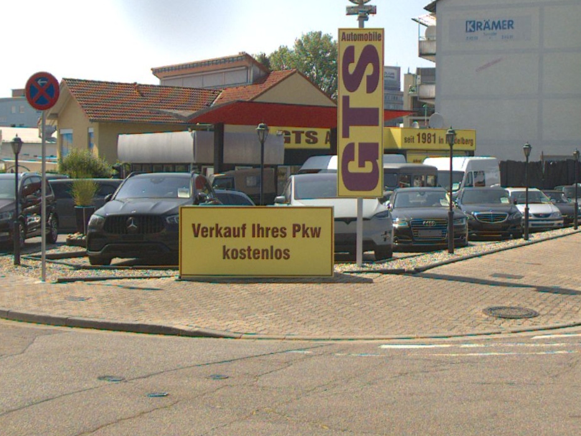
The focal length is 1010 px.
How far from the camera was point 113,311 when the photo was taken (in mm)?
12891

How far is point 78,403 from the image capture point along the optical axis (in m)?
7.41

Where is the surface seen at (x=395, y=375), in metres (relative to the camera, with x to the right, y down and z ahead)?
(0.91, 1.30, 8.72)

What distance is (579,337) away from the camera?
35.6 feet

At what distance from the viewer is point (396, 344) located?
35.6 feet

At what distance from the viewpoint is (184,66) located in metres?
65.1

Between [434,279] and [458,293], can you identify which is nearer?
[458,293]

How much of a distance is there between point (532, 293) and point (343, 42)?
5055 millimetres

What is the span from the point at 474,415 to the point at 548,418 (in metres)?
0.51

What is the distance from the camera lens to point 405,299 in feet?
44.6

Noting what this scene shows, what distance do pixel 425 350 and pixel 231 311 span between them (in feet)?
11.6

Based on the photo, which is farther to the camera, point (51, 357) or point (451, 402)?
point (51, 357)

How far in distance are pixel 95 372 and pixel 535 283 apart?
7.79 metres

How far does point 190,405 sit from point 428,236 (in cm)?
1566

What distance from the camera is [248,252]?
51.1 feet

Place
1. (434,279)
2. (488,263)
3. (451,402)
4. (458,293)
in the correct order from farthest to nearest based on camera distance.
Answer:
(488,263), (434,279), (458,293), (451,402)

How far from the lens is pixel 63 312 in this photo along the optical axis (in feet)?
42.0

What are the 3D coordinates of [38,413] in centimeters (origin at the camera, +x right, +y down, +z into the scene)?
(-174, 128, 714)

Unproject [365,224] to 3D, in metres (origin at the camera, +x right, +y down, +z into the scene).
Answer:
(1.20, 0.10, 16.16)

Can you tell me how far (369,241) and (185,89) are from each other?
42.6 m

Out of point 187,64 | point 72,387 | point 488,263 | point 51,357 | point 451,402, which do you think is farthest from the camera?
point 187,64

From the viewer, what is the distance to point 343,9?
1657 centimetres
